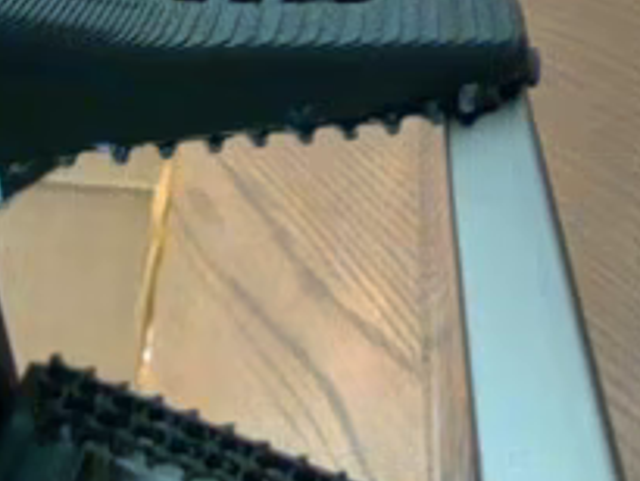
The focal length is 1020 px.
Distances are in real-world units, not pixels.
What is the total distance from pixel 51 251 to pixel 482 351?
751 mm

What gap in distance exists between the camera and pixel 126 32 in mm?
77

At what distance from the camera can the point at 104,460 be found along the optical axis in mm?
158

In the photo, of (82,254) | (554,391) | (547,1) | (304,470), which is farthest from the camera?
(82,254)

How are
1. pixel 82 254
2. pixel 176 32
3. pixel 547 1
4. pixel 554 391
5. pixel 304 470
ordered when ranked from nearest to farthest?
pixel 554 391
pixel 176 32
pixel 304 470
pixel 547 1
pixel 82 254

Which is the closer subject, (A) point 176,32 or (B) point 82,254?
(A) point 176,32

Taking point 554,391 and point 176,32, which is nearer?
point 554,391

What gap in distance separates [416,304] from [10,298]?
454mm

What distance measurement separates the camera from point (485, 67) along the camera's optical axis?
8.6 centimetres

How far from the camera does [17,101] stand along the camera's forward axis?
76mm

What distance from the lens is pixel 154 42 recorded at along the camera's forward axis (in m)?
0.08

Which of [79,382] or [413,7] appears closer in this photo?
[413,7]

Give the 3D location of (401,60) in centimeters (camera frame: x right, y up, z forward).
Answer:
(0.7, 1.5, 8.3)

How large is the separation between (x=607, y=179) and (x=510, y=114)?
0.772 ft

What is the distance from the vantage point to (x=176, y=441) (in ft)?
0.52

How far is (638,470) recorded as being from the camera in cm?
29.0

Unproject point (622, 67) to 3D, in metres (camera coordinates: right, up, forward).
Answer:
(0.094, 0.054, 0.304)

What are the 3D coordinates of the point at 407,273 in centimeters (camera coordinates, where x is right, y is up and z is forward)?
(3.8, -1.4, 42.9)

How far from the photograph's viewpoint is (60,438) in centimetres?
16.2

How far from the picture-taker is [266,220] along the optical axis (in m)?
0.59

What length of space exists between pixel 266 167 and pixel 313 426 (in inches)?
6.44

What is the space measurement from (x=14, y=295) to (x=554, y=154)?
0.55 m

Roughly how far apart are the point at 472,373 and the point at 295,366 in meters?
0.48
